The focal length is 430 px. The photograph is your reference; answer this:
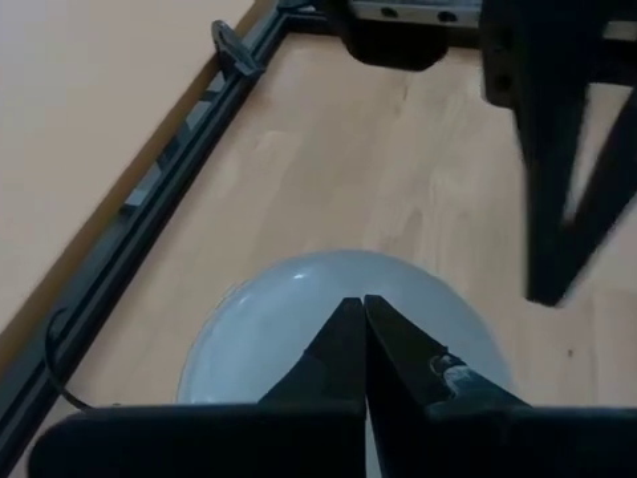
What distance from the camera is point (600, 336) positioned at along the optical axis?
0.931ft

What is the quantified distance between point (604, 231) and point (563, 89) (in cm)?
4.1

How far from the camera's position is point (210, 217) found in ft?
1.24

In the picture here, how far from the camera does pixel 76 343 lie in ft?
1.00

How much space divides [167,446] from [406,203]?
0.34 meters

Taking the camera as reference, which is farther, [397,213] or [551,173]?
[397,213]

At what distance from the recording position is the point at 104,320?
32.6 centimetres

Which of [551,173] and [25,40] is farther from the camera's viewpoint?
[25,40]

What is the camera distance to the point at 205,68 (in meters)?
0.51

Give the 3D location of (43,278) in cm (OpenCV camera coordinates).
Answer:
(-22.6, 3.2, 35.3)

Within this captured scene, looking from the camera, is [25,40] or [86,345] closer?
[86,345]

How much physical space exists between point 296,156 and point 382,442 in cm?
34.9

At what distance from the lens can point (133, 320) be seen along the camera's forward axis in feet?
1.06

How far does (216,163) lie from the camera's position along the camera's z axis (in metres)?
0.41

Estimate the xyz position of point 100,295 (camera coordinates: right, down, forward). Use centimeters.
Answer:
(-16.5, 4.3, 32.4)

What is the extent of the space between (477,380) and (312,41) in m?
0.53

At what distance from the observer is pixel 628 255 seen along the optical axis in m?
0.32
